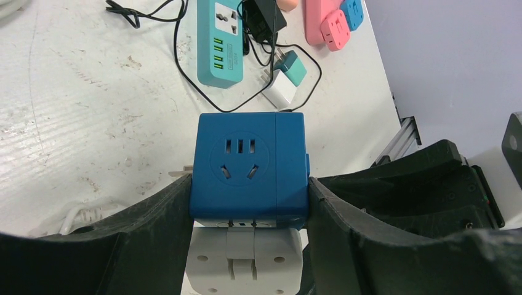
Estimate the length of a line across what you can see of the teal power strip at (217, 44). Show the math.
True size ≈ 5.7 cm
Edge pixels: (197, 44), (242, 44)
Size in the image = 242 - 197 = 45 px
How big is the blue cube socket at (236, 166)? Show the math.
True size ≈ 5.8 cm
Edge pixels: (194, 164), (309, 171)
Size in the image = √((309 - 194)² + (171 - 164)²) = 115 px
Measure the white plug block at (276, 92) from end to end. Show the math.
True size ≈ 4.4 cm
Edge pixels: (269, 100), (289, 80)
Size in the image = √((289 - 269)² + (100 - 80)²) = 28 px
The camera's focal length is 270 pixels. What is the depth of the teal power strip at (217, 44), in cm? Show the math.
Distance from the camera = focal length · true size / size in the image = 270 · 5.7 / 45 = 34.2 cm
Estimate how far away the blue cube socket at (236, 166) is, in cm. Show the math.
Distance from the camera = focal length · true size / size in the image = 270 · 5.8 / 115 = 13.6 cm
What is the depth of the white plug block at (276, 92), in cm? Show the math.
Distance from the camera = focal length · true size / size in the image = 270 · 4.4 / 28 = 42.4 cm
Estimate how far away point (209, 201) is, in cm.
12.8
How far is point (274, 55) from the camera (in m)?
0.42
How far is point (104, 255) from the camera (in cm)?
6.3
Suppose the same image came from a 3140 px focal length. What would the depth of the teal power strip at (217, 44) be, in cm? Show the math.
Distance from the camera = focal length · true size / size in the image = 3140 · 5.7 / 45 = 397.7 cm
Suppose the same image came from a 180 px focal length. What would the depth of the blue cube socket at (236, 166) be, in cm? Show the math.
Distance from the camera = focal length · true size / size in the image = 180 · 5.8 / 115 = 9.1 cm
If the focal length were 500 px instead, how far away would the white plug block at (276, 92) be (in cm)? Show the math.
Distance from the camera = focal length · true size / size in the image = 500 · 4.4 / 28 = 78.6 cm
